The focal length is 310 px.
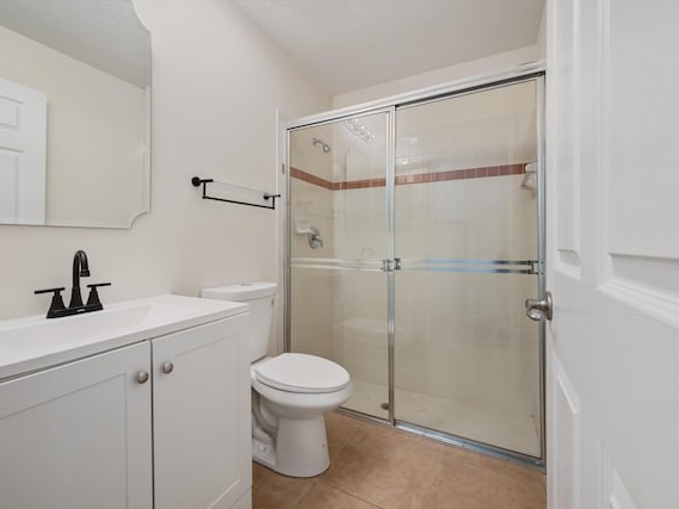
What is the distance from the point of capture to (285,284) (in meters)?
2.17

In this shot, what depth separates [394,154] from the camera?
196 centimetres

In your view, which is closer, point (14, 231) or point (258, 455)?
point (14, 231)

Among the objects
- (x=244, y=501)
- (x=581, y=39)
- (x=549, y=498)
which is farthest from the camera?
(x=244, y=501)

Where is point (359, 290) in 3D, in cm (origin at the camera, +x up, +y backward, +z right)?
(-25, -217, 14)

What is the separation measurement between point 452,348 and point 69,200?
213cm

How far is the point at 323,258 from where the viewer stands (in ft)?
7.18

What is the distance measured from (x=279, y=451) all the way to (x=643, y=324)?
159 cm

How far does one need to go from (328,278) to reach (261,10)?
1682mm

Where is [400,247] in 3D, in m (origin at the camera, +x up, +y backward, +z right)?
(0.04, -1.96, 0.38)

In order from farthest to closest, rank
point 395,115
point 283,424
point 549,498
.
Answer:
1. point 395,115
2. point 283,424
3. point 549,498

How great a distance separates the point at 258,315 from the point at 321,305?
714mm

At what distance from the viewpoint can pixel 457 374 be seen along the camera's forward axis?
2080mm

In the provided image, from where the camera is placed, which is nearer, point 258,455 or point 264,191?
point 258,455

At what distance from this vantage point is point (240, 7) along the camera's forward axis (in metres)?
1.74

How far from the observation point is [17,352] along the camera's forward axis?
2.08 ft

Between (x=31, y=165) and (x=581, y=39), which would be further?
(x=31, y=165)

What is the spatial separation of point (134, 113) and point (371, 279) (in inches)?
60.9

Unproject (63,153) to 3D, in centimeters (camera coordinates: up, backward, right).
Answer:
(34, -100, -92)

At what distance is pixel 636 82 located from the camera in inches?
12.5

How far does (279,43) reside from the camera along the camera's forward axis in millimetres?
2057

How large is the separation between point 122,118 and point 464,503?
2108mm

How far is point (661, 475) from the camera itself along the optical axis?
0.26 meters
